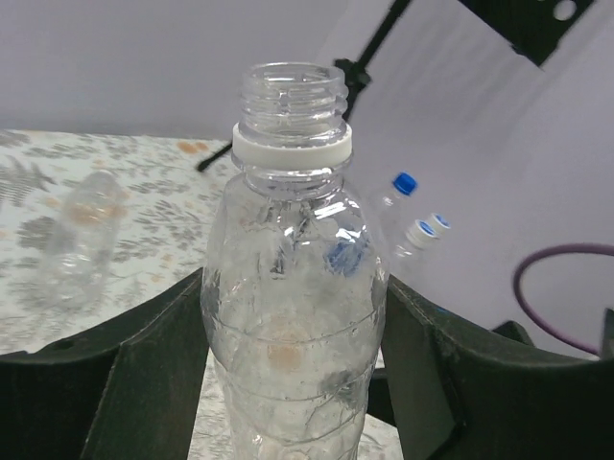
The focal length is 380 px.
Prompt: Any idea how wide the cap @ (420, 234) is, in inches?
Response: The width across the cap @ (420, 234) works out to 1.3 in.

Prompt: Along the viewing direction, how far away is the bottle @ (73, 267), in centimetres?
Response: The distance from the camera to the bottle @ (73, 267) is 42.0 cm.

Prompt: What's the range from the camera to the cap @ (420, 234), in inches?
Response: Along the camera's viewing axis, the cap @ (420, 234) is 18.6 in out.

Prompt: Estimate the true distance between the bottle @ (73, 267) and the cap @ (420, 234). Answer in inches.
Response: The segment joining the bottle @ (73, 267) and the cap @ (420, 234) has a length of 16.2 in.

